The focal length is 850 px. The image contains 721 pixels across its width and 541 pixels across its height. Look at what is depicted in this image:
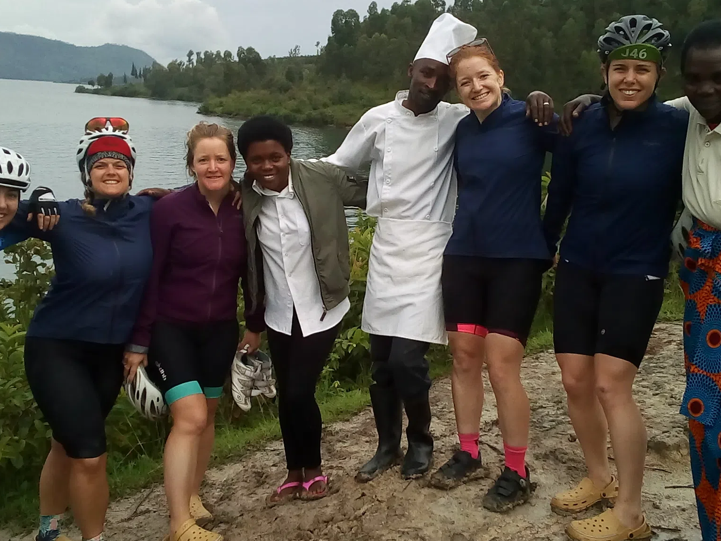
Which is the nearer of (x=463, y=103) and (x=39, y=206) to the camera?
(x=39, y=206)

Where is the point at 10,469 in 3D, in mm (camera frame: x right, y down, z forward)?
(-2084, 1183, 5052)

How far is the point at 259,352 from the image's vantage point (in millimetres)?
4195

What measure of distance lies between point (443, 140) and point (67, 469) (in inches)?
90.9

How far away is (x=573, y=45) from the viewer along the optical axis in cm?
5734

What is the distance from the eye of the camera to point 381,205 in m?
4.15

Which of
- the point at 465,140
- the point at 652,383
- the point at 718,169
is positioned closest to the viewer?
the point at 718,169

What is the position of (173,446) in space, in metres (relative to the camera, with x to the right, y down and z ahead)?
(-0.83, 0.78, 3.77)

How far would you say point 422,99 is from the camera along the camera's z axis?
160 inches

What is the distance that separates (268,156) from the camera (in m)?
3.87

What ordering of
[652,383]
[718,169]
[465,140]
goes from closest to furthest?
[718,169], [465,140], [652,383]

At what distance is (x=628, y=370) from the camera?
3.48 meters

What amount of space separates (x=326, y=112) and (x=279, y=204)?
7199 centimetres

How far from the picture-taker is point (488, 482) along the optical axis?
14.1ft

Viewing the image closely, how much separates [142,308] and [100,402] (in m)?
0.43

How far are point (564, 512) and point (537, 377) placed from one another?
250cm

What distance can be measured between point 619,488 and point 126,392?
86.2 inches

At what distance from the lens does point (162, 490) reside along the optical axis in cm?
481

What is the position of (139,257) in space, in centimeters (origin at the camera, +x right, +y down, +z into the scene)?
(-95, -6, 363)

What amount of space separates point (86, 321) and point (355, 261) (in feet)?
14.6

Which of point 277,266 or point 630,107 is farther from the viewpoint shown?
point 277,266

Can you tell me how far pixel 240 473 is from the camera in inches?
192
